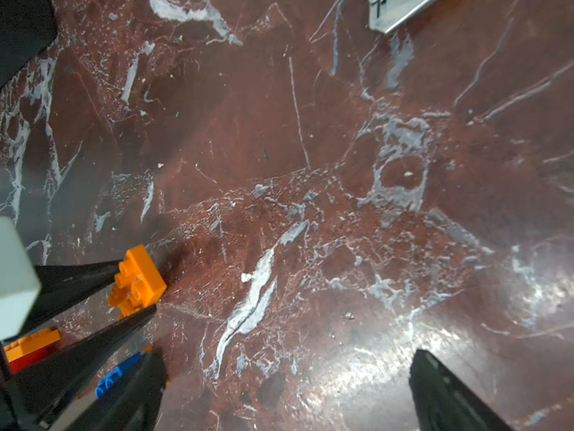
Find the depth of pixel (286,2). About 15.8 centimetres.
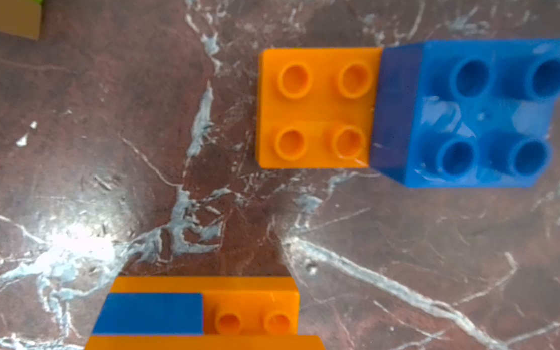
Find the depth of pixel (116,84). About 9.7 centimetres.
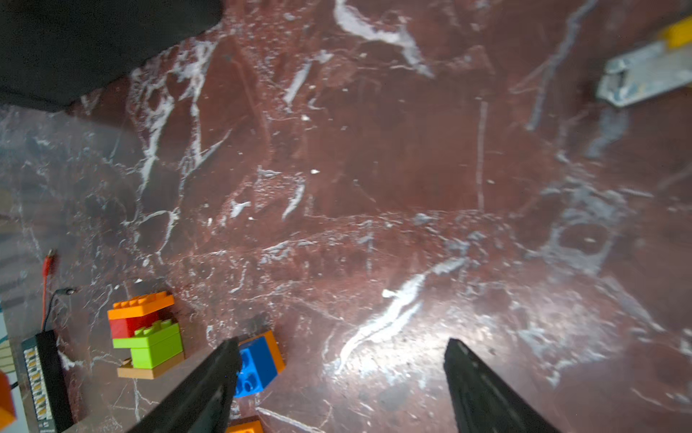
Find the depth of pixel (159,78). About 25.9 centimetres.
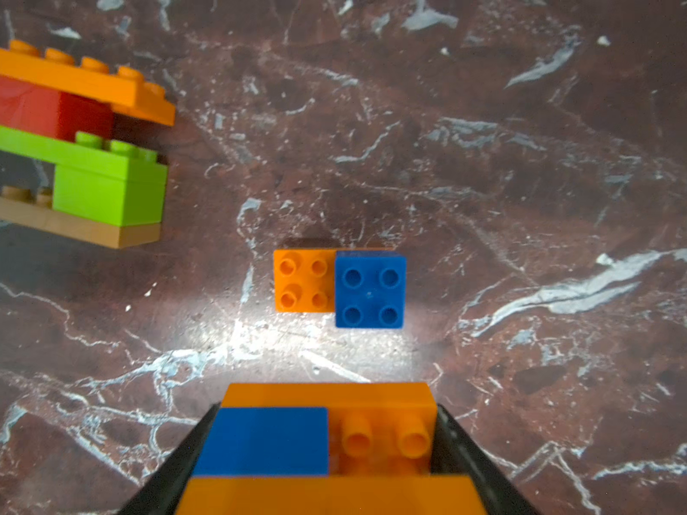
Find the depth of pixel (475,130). About 15.1 centimetres.
